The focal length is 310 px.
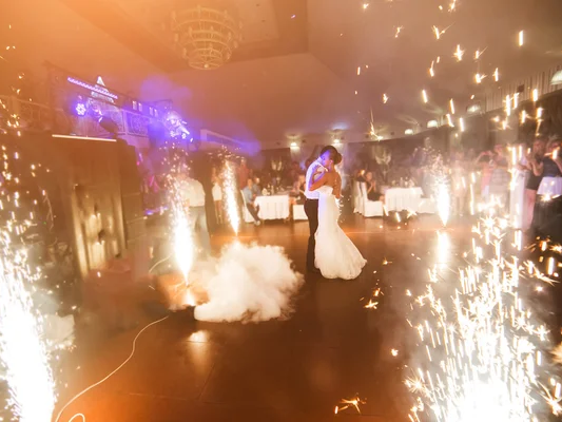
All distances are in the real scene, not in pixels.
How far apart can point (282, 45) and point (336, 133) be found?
10.1 m

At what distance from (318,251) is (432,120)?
13.0 metres

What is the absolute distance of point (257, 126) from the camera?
16588 mm

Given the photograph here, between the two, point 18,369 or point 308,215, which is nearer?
point 18,369

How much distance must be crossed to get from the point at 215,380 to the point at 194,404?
25 cm

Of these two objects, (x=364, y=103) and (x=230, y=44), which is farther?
(x=364, y=103)

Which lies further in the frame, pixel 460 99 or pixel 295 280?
pixel 460 99

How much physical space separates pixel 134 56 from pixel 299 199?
19.8 feet

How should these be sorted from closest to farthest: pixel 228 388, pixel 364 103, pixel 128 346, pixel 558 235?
pixel 228 388, pixel 128 346, pixel 558 235, pixel 364 103

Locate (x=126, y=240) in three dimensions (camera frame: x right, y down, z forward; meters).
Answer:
(-2.79, 0.52, 5.38)

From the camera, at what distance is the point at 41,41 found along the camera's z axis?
549cm

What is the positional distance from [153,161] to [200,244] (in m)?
4.47

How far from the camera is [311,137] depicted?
18.1 m

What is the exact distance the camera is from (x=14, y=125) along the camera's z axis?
4.02 metres

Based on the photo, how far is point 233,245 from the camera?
669cm

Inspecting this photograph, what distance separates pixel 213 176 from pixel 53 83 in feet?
13.3

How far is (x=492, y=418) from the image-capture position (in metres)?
1.87

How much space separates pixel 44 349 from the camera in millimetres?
2720

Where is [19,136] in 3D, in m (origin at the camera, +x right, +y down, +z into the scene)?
(-3.05, -0.87, 3.44)

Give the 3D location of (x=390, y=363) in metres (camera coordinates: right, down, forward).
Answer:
(0.84, 1.18, 2.39)

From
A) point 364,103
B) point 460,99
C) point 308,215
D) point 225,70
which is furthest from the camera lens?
point 364,103

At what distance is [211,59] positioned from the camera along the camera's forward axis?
561cm

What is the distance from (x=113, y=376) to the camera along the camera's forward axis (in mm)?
2351
